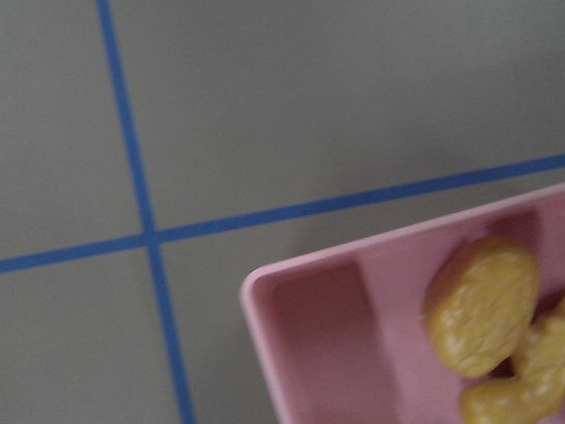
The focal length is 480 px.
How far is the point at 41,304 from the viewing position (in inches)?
13.55

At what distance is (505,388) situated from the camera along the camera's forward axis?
1.020 feet

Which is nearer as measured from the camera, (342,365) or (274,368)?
(274,368)

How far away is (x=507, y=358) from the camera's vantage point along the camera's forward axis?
1.053 feet

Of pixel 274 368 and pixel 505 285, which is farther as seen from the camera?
pixel 505 285

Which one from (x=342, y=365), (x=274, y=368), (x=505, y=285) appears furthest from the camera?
(x=342, y=365)

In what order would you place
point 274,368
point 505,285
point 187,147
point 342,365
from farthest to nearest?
point 187,147, point 342,365, point 505,285, point 274,368

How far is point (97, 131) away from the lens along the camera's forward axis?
1.186ft

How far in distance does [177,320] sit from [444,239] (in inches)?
7.92

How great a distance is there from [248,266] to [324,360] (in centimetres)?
8.6

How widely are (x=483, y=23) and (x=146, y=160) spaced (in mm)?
277

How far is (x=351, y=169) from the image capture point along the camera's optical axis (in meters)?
0.358

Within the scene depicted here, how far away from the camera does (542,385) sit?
0.308m

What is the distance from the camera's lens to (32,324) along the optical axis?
342mm

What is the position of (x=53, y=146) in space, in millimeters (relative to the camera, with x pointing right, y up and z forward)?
(-173, 49, 360)

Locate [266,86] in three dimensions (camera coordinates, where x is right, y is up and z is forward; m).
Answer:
(-0.013, 0.095, 0.366)

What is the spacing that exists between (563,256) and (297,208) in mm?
193

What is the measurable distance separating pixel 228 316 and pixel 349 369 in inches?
3.67

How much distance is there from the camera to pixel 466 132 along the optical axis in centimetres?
36.1

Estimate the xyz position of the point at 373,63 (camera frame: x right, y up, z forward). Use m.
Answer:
(0.069, 0.113, 0.369)

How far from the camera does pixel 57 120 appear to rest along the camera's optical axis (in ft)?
1.190

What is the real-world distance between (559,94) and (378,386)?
10.05 inches

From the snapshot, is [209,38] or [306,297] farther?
[209,38]
